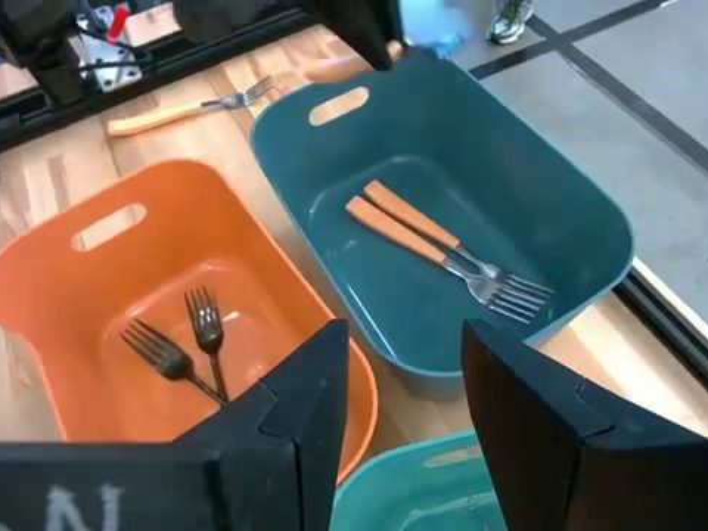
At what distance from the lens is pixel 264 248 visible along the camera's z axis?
35.6cm

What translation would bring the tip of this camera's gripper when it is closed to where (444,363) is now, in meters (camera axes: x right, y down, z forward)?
(0.059, 0.061, 0.278)

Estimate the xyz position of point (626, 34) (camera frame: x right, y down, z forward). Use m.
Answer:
(1.097, -0.930, 1.880)

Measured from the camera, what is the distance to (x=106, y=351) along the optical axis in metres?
0.43

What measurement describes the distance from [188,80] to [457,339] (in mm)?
478

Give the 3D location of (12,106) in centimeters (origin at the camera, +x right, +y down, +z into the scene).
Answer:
(-42.7, -19.9, 61.4)

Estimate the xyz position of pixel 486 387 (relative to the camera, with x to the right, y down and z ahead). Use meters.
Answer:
(0.025, 0.023, 0.091)

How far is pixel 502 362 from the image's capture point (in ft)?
0.27

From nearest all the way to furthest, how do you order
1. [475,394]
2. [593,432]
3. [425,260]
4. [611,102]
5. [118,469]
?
[118,469] → [593,432] → [475,394] → [425,260] → [611,102]

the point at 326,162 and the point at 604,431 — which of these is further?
the point at 326,162

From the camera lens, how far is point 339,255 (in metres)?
0.45

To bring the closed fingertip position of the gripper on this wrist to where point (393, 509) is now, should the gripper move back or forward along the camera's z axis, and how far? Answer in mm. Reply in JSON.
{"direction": "forward", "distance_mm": 210}

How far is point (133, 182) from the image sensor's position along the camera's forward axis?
1.268ft

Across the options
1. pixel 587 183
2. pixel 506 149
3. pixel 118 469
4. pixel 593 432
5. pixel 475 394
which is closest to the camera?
pixel 118 469

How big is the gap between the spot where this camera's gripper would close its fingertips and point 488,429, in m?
0.03

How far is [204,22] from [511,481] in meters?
0.23

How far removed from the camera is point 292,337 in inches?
16.23

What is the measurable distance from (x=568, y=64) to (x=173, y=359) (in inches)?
75.44

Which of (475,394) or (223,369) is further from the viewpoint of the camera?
(223,369)

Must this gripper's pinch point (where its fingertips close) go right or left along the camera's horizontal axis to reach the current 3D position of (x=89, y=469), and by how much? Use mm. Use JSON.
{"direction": "left", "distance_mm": 33}

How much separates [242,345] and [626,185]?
1453mm

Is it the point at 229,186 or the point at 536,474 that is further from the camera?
the point at 229,186

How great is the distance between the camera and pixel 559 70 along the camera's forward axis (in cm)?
180.5

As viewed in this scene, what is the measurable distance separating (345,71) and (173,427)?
31.7 centimetres

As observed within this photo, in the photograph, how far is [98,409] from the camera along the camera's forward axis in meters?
0.38

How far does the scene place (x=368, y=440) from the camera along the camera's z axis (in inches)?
9.98

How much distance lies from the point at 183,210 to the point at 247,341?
0.409ft
